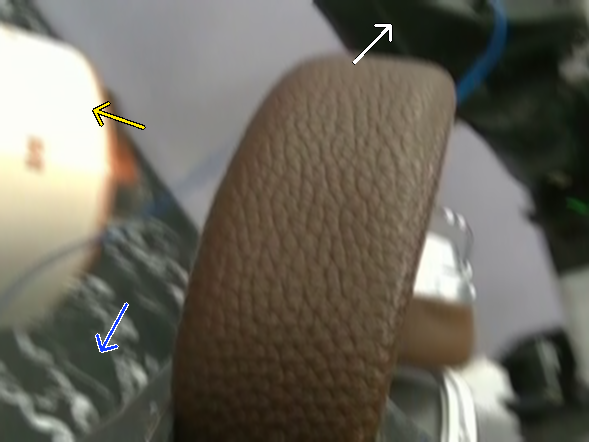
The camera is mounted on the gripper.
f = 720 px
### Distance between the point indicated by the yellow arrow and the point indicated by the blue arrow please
308 mm

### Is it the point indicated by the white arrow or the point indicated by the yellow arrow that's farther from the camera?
The point indicated by the yellow arrow

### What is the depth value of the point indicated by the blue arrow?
745 mm

